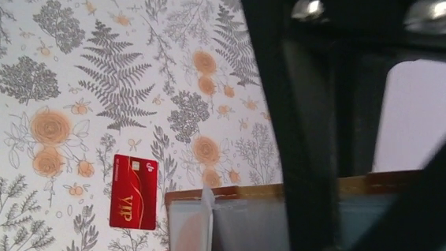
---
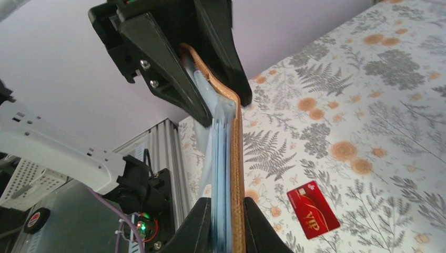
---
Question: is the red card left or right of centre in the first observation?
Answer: left

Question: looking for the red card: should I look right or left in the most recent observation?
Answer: right

